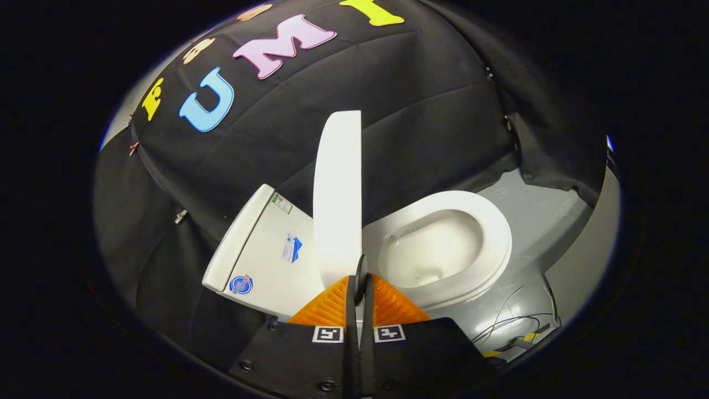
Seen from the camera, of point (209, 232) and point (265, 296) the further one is point (209, 232).
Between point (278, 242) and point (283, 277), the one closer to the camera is point (283, 277).
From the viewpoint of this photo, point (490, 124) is 653 millimeters away.
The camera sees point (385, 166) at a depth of 758 millimeters.
